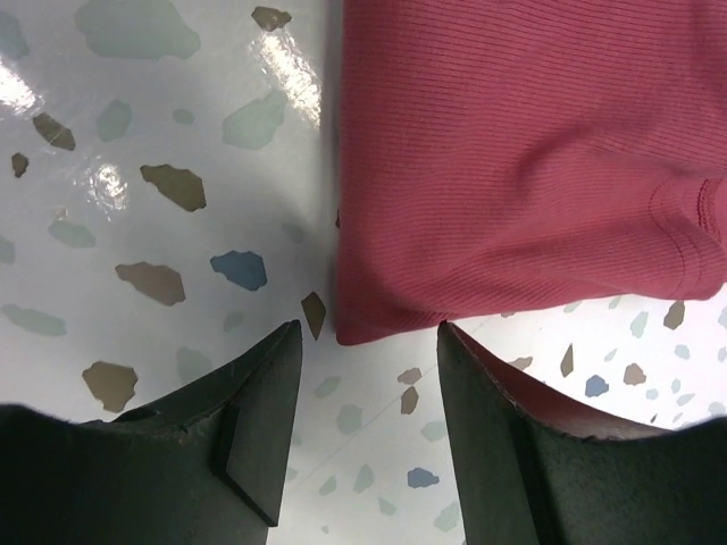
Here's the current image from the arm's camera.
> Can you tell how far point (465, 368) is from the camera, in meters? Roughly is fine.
0.11m.
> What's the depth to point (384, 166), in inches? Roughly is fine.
5in.
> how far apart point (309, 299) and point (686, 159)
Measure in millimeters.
141mm.
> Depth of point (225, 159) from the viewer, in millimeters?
132mm.
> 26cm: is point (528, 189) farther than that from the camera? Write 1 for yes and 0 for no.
0
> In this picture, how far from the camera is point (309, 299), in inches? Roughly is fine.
6in.
